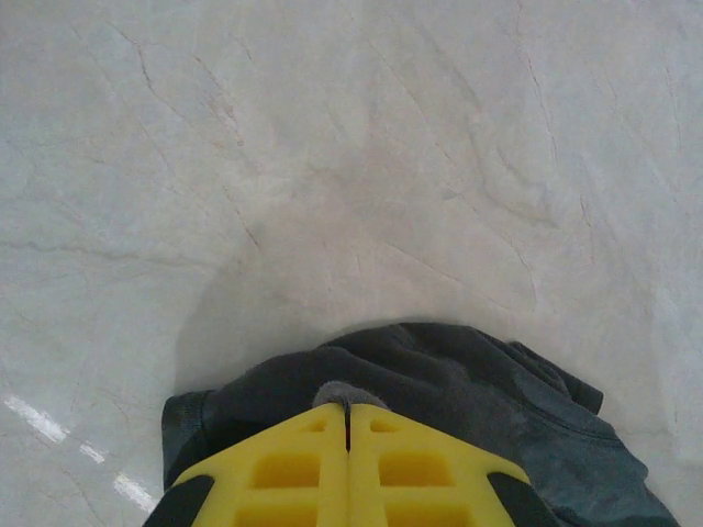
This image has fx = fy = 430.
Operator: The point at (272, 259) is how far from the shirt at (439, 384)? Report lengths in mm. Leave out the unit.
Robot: 124
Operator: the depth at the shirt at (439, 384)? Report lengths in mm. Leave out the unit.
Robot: 256
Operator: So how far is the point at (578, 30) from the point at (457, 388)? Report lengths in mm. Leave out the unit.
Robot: 262
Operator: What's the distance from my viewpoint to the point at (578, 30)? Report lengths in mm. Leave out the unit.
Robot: 301
